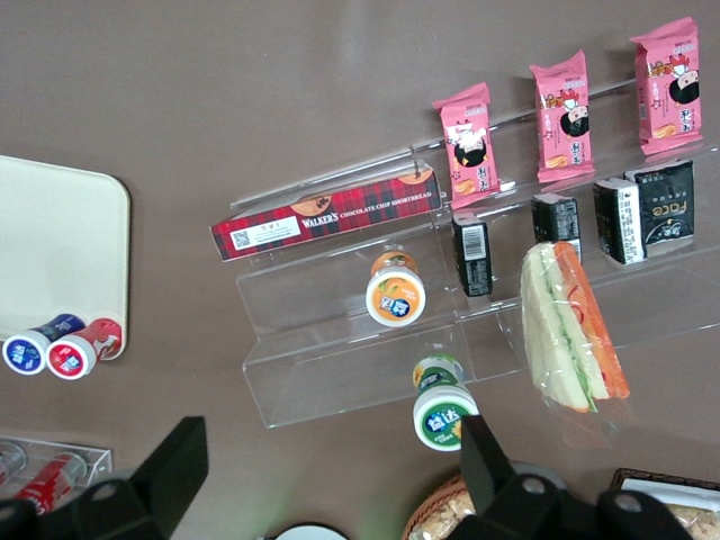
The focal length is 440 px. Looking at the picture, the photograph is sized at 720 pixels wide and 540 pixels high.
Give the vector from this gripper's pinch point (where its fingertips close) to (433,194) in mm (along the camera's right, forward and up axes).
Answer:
(78, 276, 130)

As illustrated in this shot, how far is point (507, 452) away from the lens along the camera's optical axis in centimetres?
63.3

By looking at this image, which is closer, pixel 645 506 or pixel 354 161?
pixel 645 506

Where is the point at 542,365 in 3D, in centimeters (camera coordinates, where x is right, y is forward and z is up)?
(15.0, 36.5, -8.0)

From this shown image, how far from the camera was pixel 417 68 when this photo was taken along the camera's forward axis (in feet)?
1.66

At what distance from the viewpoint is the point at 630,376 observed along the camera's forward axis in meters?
0.59

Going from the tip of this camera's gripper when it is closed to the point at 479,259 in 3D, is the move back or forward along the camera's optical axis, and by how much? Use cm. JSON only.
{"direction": "forward", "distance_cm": 25.9}

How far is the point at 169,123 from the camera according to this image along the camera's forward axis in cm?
53.8

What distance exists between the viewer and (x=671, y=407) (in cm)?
59.8

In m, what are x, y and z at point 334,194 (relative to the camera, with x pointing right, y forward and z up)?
(-0.030, 0.437, 0.077)

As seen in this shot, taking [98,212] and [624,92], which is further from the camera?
[98,212]

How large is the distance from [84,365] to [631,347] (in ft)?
2.35

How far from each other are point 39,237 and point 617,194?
27.60 inches

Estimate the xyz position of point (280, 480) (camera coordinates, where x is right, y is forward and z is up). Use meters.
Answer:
(-0.131, 0.671, -0.328)

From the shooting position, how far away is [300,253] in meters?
0.56

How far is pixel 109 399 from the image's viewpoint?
0.65 meters

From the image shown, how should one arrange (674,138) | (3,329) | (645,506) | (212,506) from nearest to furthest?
1. (645,506)
2. (674,138)
3. (3,329)
4. (212,506)

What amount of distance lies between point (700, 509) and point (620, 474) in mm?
106

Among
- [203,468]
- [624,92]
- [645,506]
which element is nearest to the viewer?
[645,506]

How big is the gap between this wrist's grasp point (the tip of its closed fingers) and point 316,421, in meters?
0.52

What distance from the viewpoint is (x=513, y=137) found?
20.37 inches

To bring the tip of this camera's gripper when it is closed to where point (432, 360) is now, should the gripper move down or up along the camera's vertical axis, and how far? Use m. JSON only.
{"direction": "down", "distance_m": 0.034}

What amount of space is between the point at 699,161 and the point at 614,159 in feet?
0.28

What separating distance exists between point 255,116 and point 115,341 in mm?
368

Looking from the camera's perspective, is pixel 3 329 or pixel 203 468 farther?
pixel 3 329

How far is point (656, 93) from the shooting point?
17.13 inches

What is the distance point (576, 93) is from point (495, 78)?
100 millimetres
